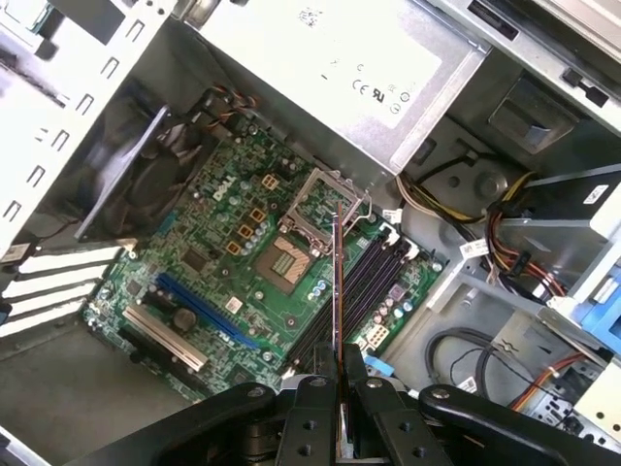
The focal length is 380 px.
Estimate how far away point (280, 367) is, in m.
0.342
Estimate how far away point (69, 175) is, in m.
0.205
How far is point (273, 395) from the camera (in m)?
0.107
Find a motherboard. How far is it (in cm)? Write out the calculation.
Pixel: (218, 303)
Edge pixels: (180, 392), (348, 182)
Span in pixels = sqrt((348 - 180)**2 + (392 - 182)**2) = 269 px
Physical span ~ 24.8 cm
Depth = focal length * physical span / span in pixels = 380 * 24.8 / 269 = 35.0 cm
